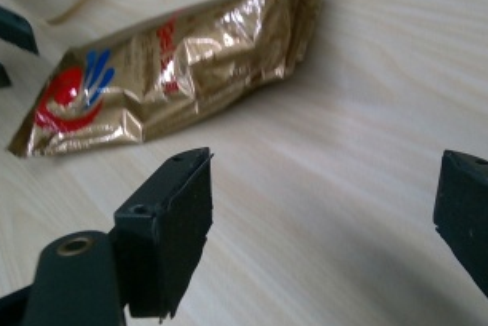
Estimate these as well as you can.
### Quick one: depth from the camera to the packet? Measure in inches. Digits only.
7.7

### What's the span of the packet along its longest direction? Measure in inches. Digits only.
7.5

